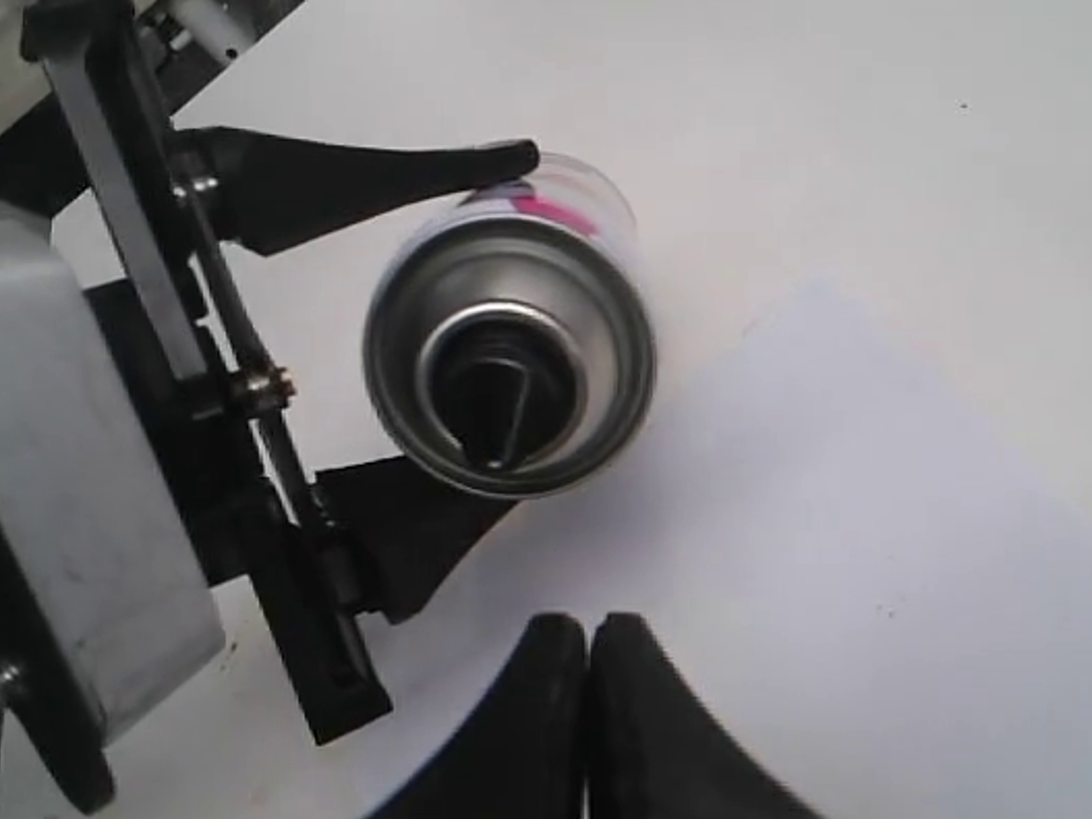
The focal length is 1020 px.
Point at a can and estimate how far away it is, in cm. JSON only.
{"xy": [506, 347], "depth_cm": 18.6}
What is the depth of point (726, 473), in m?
0.331
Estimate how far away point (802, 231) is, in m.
0.374
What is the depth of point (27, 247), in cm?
14.6
